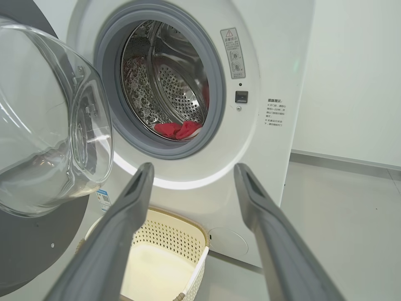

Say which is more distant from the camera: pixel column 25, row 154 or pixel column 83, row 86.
Pixel column 83, row 86 is further away.
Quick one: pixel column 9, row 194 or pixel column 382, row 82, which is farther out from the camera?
Pixel column 382, row 82, I'd say.
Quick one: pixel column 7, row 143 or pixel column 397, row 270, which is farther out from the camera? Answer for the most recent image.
I think pixel column 397, row 270.
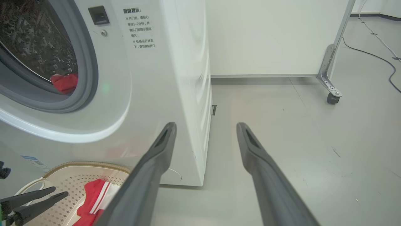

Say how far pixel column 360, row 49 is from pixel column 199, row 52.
That's roughly 150.6 cm.
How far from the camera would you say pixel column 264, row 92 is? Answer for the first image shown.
Around 33.1 cm.
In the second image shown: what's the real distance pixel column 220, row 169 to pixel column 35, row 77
Around 55.1 cm, point to point.
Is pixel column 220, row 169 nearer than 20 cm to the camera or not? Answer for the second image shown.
No
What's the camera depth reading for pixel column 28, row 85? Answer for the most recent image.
Its depth is about 32.8 cm.
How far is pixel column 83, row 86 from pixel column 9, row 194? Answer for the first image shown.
Around 18.7 cm, point to point.
